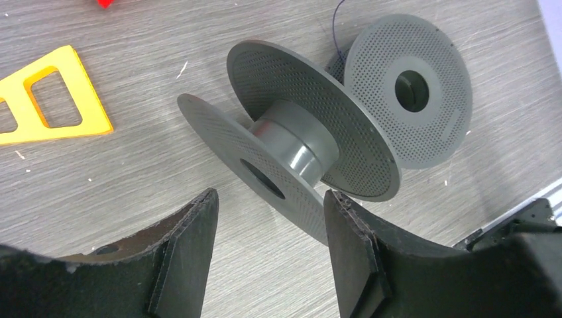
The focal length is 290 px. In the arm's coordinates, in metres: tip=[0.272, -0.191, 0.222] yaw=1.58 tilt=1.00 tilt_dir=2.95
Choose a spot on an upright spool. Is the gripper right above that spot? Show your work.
Upright spool: at (295, 136)
Spot straight below the gripper: (226, 191)
Offset right in the image ≈ 0.037 m
Offset up in the image ≈ 0.046 m
Image right, in the arm's axes = (cos(yaw), sin(yaw)) = (cos(1.58), sin(1.58)) = (-0.009, 1.000)
Image up, in the arm's axes = (-sin(yaw), cos(yaw)) = (-1.000, -0.009)
Move = offset right × image right + offset up × image up = 0.037 × (-0.009, 1.000) + 0.046 × (-1.000, -0.009) = (-0.046, 0.037) m
Goal = tip + move = (0.272, -0.191) + (-0.046, 0.037) = (0.226, -0.154) m
Length of the move = √((-0.046)² + 0.037²) = 0.059 m
Lined up (within 0.02 m)? 0.059 ≥ 0.02, so no
